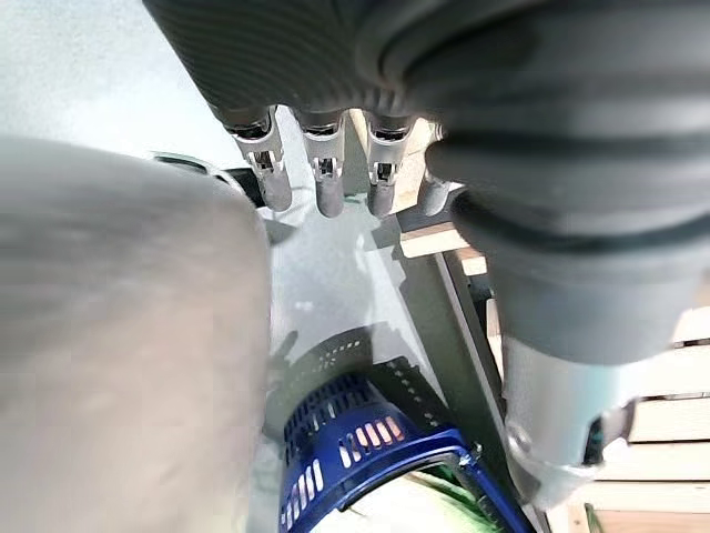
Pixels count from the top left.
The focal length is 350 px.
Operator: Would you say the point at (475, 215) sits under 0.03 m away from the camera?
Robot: No
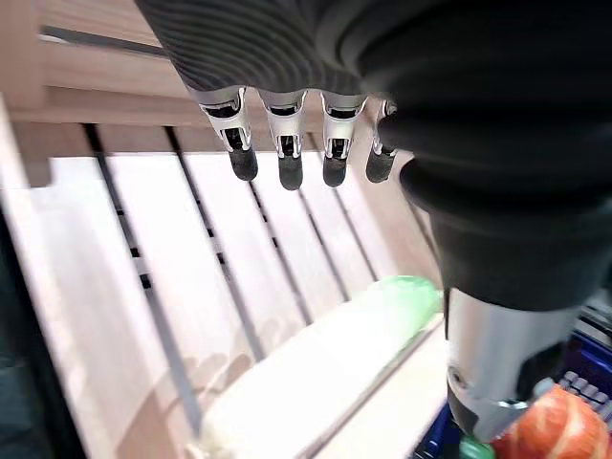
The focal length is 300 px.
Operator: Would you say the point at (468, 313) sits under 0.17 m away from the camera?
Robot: Yes
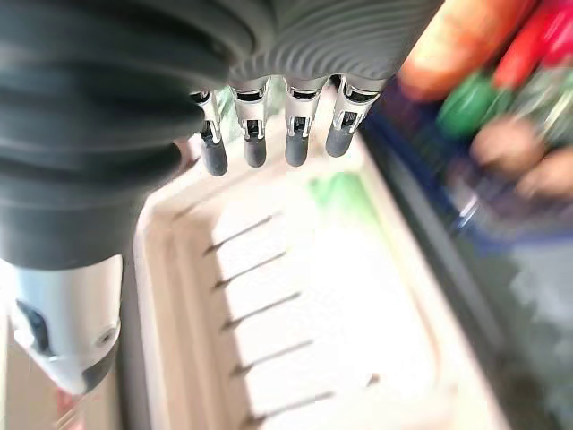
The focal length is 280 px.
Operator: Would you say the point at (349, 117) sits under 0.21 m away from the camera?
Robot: Yes
